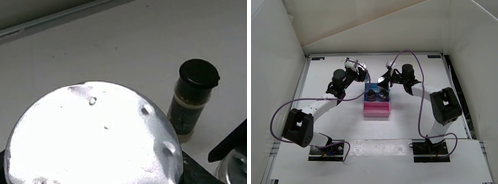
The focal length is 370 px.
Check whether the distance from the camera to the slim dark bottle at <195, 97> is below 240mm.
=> nope
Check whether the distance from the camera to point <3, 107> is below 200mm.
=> nope
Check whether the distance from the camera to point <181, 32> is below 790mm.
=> yep
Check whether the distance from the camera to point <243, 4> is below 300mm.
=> nope
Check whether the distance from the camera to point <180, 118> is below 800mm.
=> yep
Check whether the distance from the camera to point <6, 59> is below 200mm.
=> nope
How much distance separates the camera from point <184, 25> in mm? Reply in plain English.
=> 593mm from the camera.
